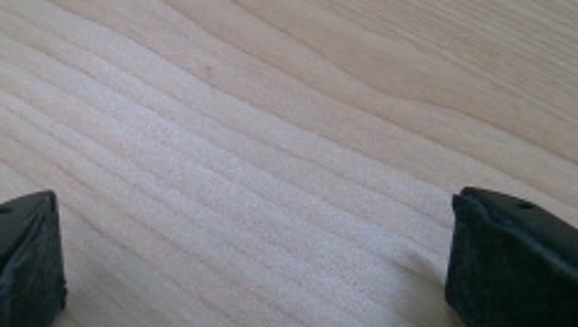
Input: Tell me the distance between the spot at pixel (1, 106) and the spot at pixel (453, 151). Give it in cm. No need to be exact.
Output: 11
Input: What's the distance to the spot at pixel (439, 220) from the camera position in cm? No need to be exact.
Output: 12
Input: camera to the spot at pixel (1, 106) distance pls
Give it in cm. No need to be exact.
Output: 12
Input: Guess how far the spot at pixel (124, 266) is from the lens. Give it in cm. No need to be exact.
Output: 10
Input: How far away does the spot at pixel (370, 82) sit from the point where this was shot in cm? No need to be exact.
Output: 14
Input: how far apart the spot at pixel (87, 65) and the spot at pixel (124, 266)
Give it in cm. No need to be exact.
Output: 5
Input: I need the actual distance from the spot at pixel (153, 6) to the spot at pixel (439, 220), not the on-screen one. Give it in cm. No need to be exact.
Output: 9
